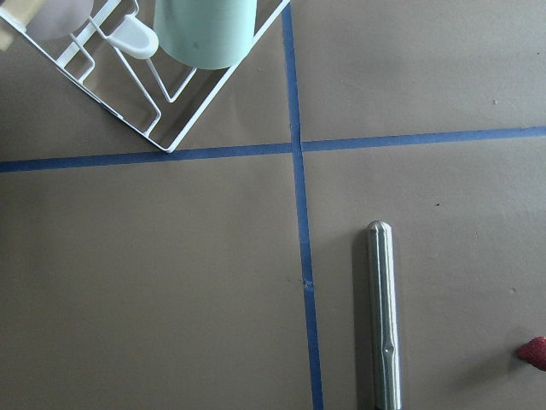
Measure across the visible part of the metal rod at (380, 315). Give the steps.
Actual span ~ 2.2 cm
Endpoints: (371, 316), (395, 315)
Apparent span = sqrt((395 - 371)**2 + (316 - 315)**2) = 24 px
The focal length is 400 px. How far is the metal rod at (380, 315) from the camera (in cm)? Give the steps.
Distance from the camera = focal length * actual span / apparent span = 400 * 2.2 / 24 = 36.7 cm
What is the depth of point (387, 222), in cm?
38.9
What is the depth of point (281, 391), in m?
0.38
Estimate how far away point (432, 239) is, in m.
0.39
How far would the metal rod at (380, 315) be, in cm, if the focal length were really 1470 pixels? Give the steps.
Distance from the camera = focal length * actual span / apparent span = 1470 * 2.2 / 24 = 134.8 cm
